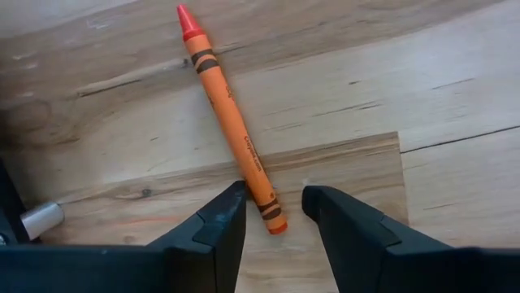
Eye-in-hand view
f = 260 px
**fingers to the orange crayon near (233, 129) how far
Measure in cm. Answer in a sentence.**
The orange crayon near (233, 129) is located 3.6 cm from the end effector's fingertips.

